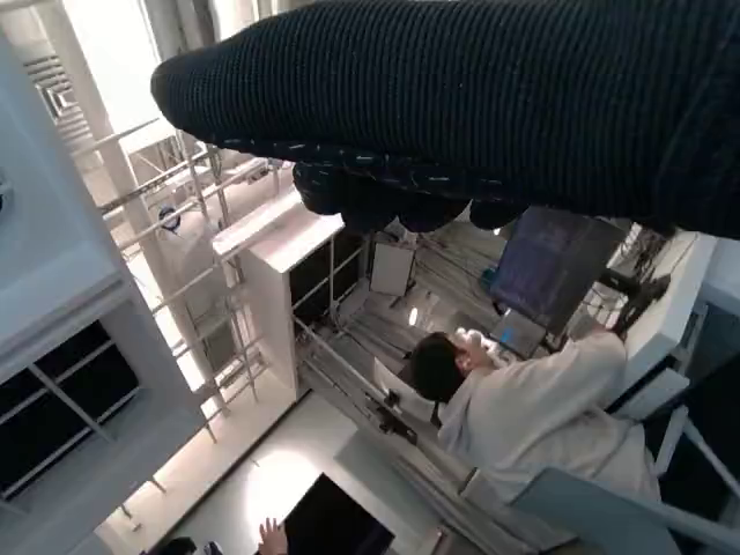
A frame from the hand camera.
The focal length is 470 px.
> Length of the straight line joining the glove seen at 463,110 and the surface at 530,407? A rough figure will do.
1212 millimetres
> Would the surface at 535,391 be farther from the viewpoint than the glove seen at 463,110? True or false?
true
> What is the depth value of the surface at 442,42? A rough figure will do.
62 millimetres
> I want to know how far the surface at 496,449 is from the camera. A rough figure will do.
1194 millimetres
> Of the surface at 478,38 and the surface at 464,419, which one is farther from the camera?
the surface at 464,419
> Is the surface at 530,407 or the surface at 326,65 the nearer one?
the surface at 326,65
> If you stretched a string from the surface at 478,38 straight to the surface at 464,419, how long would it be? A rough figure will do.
1299 millimetres
